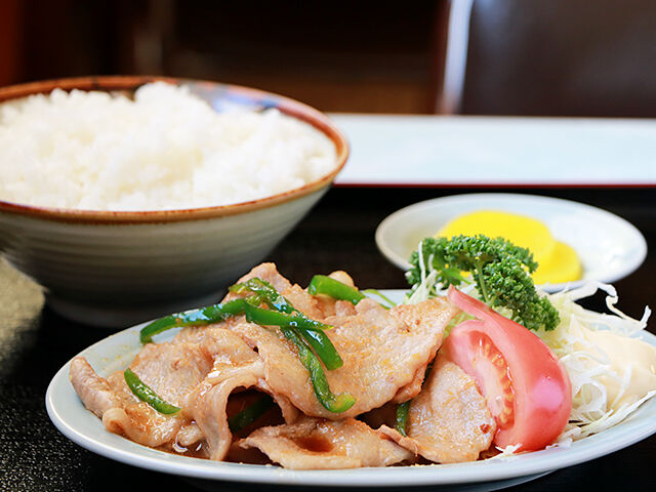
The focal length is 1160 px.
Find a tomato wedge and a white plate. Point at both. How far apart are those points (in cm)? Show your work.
Tomato wedge: at (511, 374), depth ≈ 40.6 cm
White plate: at (559, 215), depth ≈ 64.5 cm
Gap across the image ≈ 8.9 cm
Depth gap = 64.5 − 40.6 = 23.9 cm
Straight-line distance = √(gap across the image² + depth gap²) = √(8.9² + 23.9²) = 25.5 cm
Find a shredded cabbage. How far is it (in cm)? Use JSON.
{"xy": [573, 354], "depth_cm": 44.4}
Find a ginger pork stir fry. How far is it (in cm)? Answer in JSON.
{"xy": [295, 380], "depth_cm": 39.4}
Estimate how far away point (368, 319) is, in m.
0.438
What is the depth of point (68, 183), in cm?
51.5
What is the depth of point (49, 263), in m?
0.499
